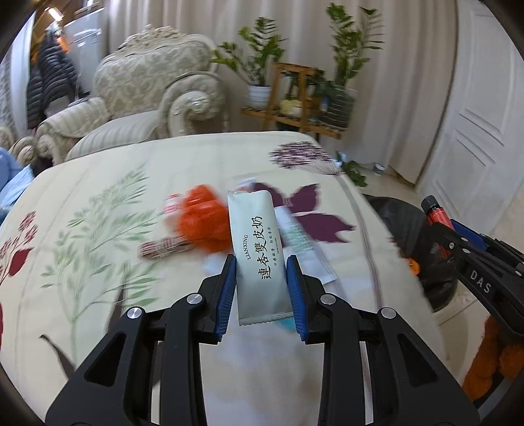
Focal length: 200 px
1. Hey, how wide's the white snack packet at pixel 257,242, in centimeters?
It's about 2.8 cm across.
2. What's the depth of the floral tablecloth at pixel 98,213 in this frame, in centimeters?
Depth: 20.8 cm.
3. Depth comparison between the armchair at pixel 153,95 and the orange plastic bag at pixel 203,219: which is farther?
The farther one is the armchair.
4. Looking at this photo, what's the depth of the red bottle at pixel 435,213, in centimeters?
That's 14.5 cm.
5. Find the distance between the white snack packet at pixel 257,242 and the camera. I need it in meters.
It's 0.121 m away.
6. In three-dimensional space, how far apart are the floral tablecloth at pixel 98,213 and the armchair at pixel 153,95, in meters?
It comes to 1.398 m.
